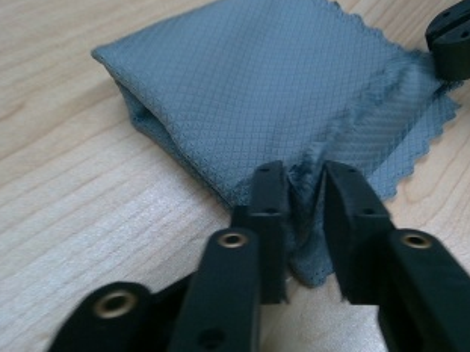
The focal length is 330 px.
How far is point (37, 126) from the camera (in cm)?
11.8
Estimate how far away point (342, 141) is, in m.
0.113
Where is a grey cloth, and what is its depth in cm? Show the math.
Position in the image: (262, 80)
Opposite edges: (195, 11), (392, 193)
Size in the image = √((392 - 195)² + (193 - 11)²) = 268 px
Physical size ≈ 10.5 cm
Distance = focal length × physical size / size in the image = 330 × 10.5 / 268 = 12.9 cm
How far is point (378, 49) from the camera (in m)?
0.158
